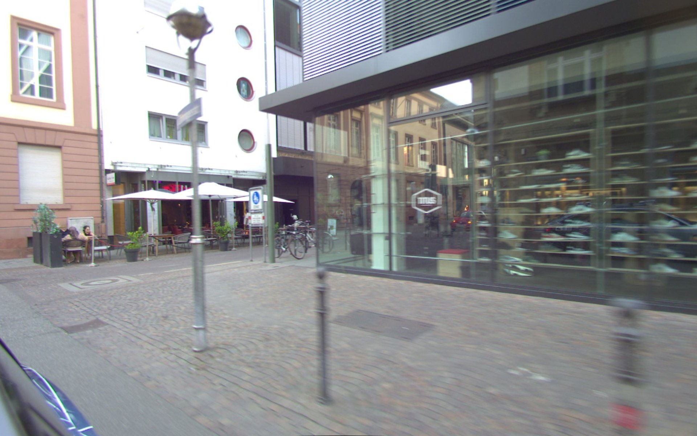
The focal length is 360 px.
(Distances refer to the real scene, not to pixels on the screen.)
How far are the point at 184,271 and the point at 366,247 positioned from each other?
509 centimetres

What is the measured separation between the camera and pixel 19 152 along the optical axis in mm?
13186

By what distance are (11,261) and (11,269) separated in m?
2.52

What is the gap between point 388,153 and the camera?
7766mm

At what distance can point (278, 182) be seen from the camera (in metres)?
22.0

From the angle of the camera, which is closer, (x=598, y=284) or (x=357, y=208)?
(x=598, y=284)

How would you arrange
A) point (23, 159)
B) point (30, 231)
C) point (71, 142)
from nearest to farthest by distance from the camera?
point (30, 231) < point (23, 159) < point (71, 142)

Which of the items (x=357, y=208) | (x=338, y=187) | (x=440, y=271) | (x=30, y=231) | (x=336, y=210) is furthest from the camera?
(x=338, y=187)

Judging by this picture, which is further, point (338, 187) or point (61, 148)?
point (338, 187)

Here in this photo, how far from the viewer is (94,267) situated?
439 inches

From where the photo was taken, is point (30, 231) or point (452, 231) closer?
point (452, 231)

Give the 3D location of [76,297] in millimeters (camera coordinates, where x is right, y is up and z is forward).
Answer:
(-5040, -1473, 6849)

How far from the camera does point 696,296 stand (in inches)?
186

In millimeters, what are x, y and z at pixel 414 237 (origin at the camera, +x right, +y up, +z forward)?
(1698, -471, 8579)

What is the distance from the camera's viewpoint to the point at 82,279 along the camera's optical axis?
863cm

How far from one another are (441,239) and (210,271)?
5.82 m

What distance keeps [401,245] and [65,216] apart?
44.4ft

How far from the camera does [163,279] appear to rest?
842 centimetres

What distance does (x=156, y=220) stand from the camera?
16.7 metres

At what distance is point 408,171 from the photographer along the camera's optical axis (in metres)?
7.25

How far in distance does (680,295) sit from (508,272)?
6.90ft

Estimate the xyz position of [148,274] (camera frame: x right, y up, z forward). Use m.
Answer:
(-5.03, -1.44, 9.37)

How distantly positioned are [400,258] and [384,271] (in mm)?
431
